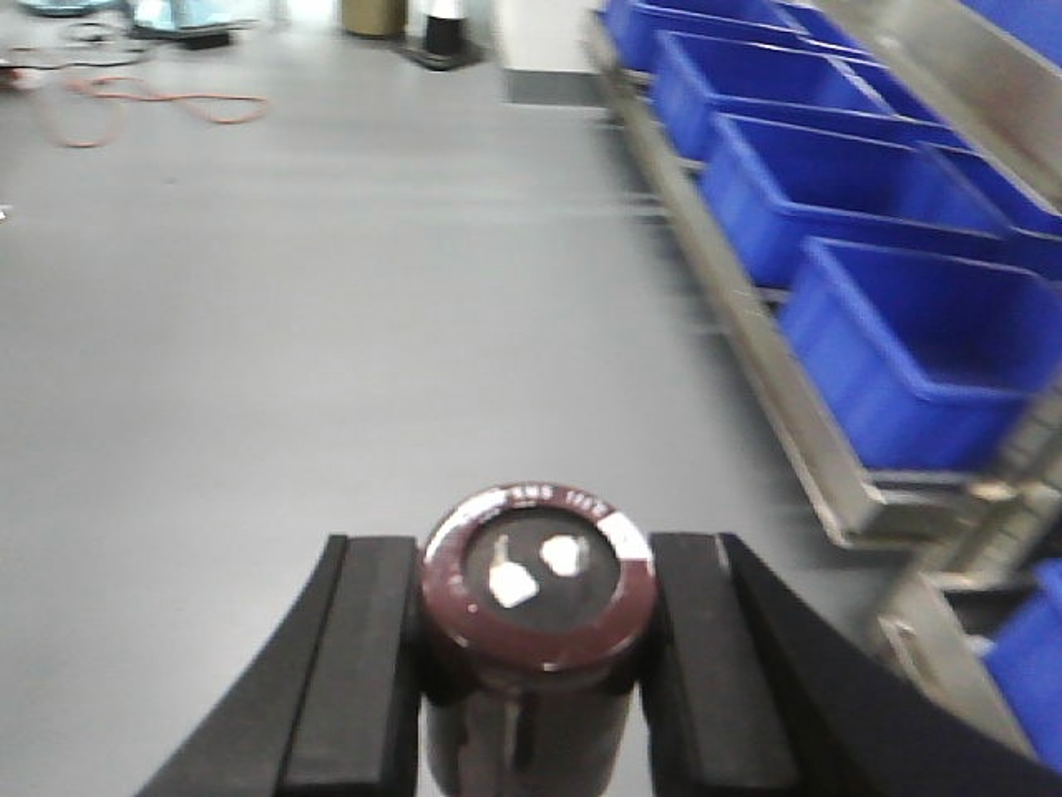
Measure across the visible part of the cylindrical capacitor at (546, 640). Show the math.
Actual span ≈ 2.7 cm
Edge pixels: (428, 640), (639, 640)
Span in pixels = 639 - 428 = 211 px
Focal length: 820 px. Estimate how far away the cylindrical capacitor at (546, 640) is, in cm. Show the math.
Depth = focal length × actual span / span in pixels = 820 × 2.7 / 211 = 10.5 cm
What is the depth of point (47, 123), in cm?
227.6
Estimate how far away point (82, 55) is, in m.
2.602
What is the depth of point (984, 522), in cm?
108.7
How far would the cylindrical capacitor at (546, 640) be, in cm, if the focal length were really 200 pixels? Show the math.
Depth = focal length × actual span / span in pixels = 200 × 2.7 / 211 = 2.6 cm
